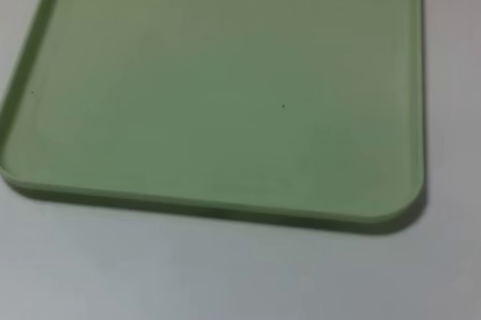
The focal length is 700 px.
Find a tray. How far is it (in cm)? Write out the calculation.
Pixel: (216, 72)
Edges: (9, 88), (423, 88)
Span in the image = 423 - 9 = 414 px
Actual span ~ 27.0 cm
Distance from the camera = focal length * actual span / span in the image = 700 * 27.0 / 414 = 45.7 cm
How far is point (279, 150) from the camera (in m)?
0.439
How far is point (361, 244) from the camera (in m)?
0.404
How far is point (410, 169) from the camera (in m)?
0.427
